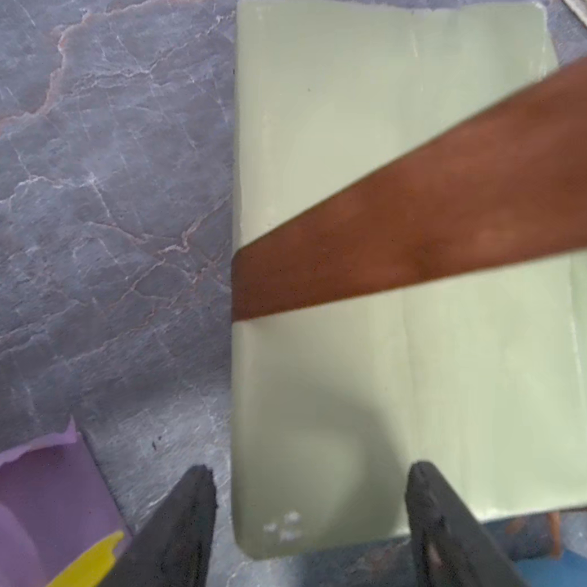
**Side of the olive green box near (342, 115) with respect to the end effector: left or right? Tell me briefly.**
From what I can see, right.

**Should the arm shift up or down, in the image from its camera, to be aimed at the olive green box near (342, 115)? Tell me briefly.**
The gripper should go up.

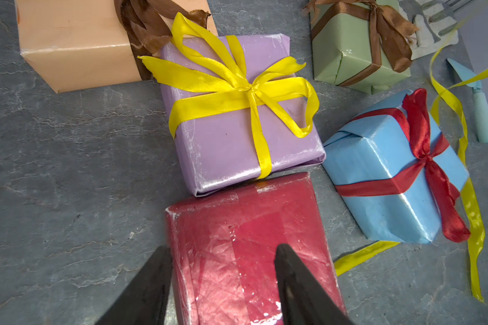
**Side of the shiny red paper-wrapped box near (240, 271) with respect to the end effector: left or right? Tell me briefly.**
From what I can see, right.

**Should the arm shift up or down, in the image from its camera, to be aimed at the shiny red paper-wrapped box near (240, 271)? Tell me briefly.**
The gripper should go down.

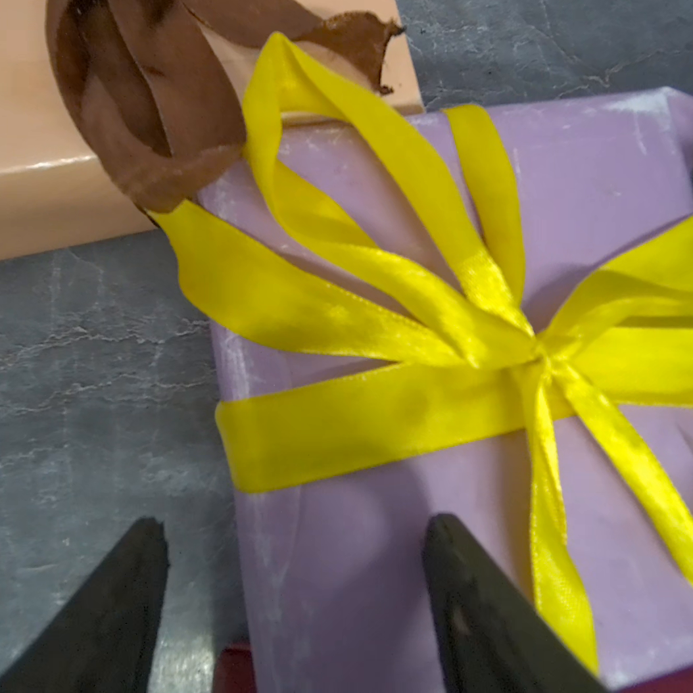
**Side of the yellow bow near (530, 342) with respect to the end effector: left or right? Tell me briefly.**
From what I can see, right.

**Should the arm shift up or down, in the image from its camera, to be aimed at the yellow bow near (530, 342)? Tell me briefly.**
The gripper should go up.

